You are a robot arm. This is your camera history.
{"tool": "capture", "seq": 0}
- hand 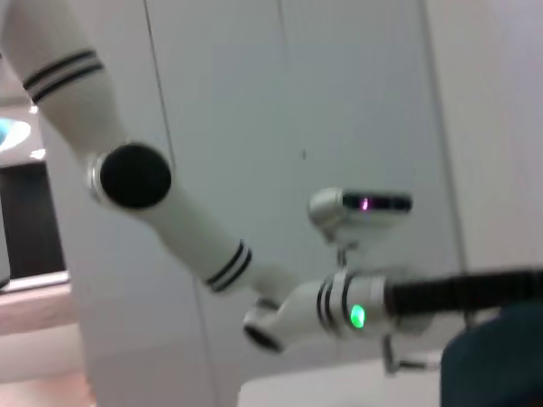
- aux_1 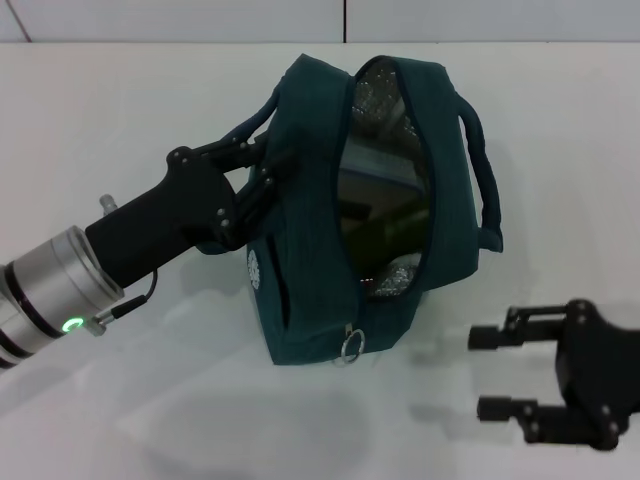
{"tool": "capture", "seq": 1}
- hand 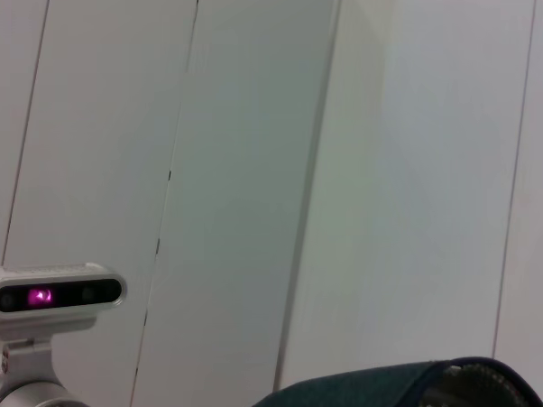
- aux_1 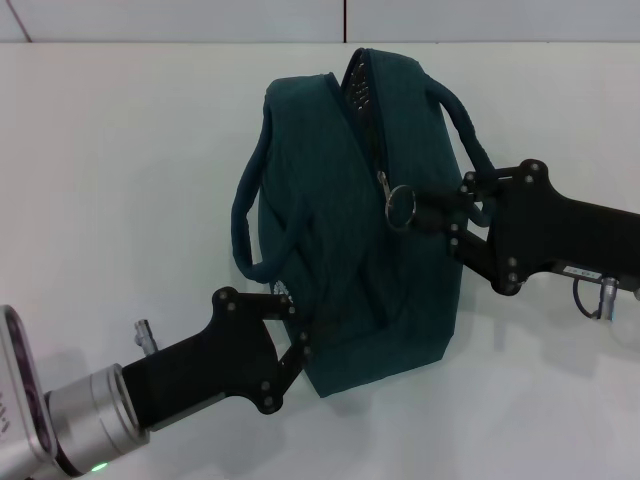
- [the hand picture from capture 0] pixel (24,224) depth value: 4.05 m.
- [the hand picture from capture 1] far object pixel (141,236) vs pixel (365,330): Pixel (141,236).
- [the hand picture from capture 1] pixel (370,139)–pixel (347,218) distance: 0.18 m.
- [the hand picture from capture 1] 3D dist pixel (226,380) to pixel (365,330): 0.59 m.
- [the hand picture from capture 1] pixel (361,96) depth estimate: 1.23 m.
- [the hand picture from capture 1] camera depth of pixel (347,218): 1.21 m.
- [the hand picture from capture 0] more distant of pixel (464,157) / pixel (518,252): Pixel (464,157).
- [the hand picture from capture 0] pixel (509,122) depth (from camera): 1.09 m.
